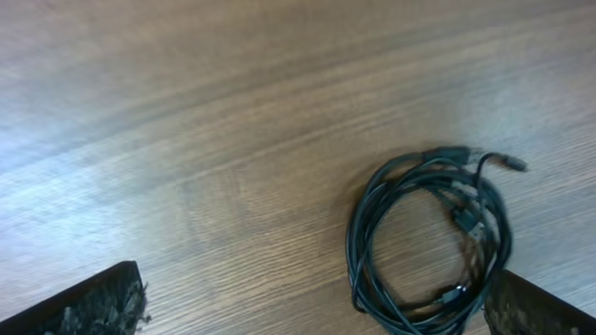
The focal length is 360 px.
Q: What's the z-distance of point (500,21) from the camera? [centimetres]
A: Estimated at 28.4 centimetres.
Q: Determine whether point (65,317) or point (217,132) is closer to the camera.
A: Point (65,317) is nearer.
Q: From where this photo was taken, how far away is point (285,326)? [centimetres]
A: Point (285,326) sits about 26.8 centimetres away.
Q: Looking at this photo, what's the depth of point (315,329)? [centimetres]
A: Point (315,329) sits about 27.1 centimetres away.
